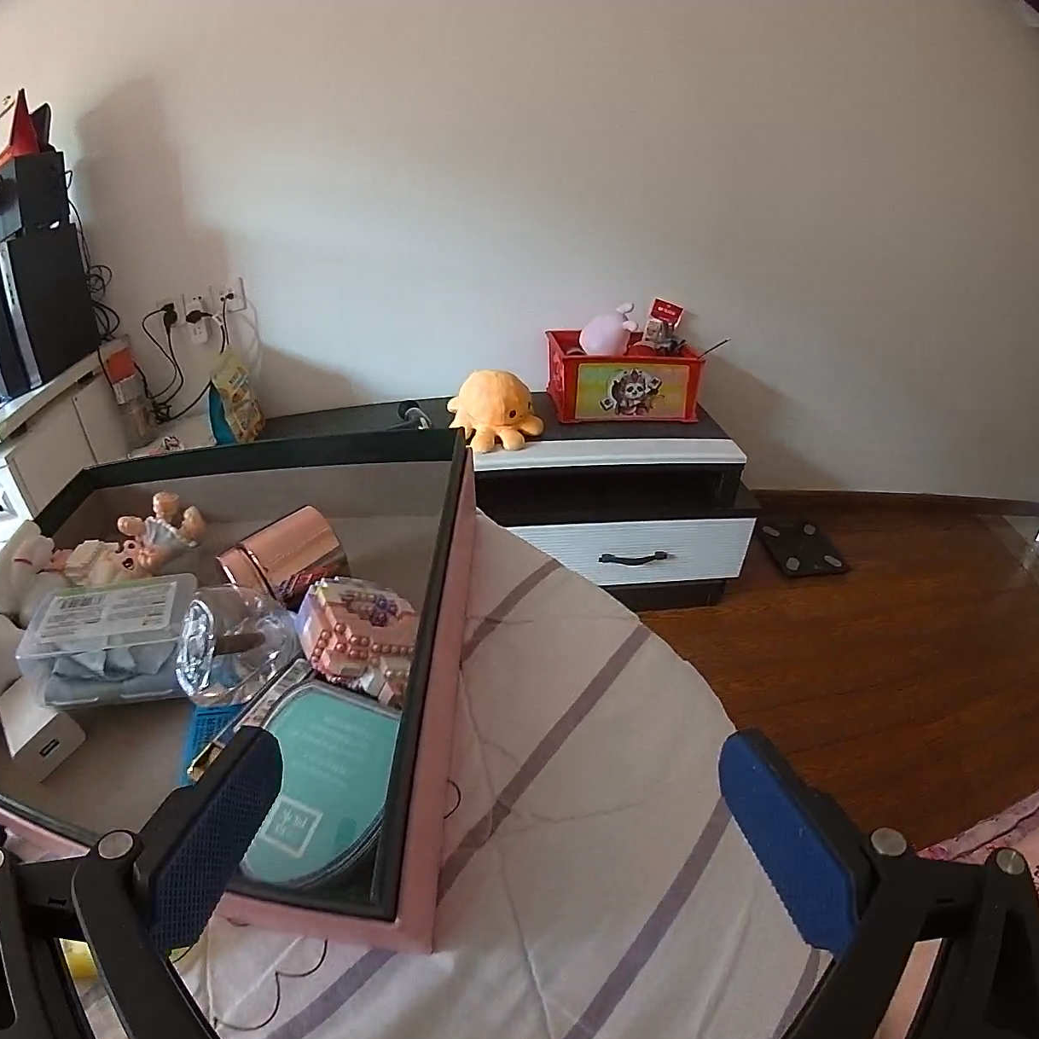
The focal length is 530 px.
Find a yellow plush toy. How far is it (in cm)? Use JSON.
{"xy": [490, 406], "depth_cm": 100.4}
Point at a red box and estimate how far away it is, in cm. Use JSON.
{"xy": [589, 386], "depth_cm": 106.9}
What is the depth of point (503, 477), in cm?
108.0
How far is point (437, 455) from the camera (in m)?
0.282
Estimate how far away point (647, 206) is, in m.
0.975
